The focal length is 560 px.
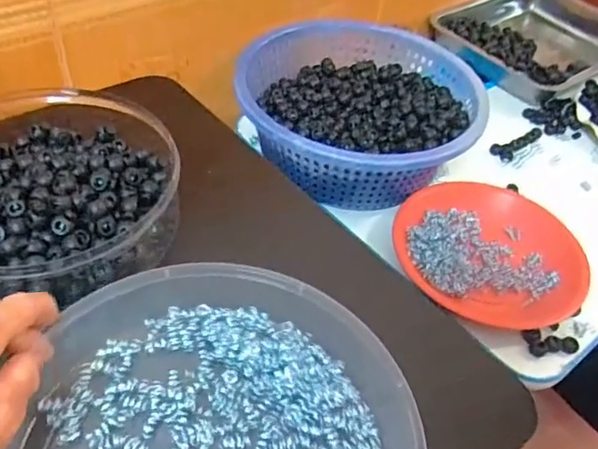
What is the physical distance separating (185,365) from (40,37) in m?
0.345

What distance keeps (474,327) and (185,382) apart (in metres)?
0.298

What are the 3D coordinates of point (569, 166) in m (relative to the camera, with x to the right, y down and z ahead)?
(0.356, -0.076, 0.732)

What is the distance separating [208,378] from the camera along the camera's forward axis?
34.5 centimetres

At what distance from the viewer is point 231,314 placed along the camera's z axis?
0.376 metres

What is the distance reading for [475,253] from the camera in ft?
1.937

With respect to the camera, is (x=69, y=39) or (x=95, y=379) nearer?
(x=95, y=379)

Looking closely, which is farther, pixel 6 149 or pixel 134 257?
pixel 6 149

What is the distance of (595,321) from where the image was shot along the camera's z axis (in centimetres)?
53.6

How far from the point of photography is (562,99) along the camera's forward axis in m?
0.834

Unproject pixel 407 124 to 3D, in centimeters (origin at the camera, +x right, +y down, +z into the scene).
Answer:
(11.7, -10.8, 60.3)

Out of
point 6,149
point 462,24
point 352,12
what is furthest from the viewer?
point 462,24

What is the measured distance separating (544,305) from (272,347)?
1.055 feet

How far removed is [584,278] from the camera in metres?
0.559

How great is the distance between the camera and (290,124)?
2.009 ft

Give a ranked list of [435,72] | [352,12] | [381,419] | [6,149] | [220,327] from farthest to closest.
[352,12], [435,72], [6,149], [220,327], [381,419]

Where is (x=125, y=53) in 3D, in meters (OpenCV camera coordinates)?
(-0.178, -0.175, 0.575)

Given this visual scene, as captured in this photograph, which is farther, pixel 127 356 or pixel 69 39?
pixel 69 39

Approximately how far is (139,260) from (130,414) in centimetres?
11.4

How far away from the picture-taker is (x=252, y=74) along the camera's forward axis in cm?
65.4

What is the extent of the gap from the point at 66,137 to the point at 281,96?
255mm

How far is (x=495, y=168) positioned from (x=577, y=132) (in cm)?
16.7

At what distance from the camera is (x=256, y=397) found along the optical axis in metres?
0.340
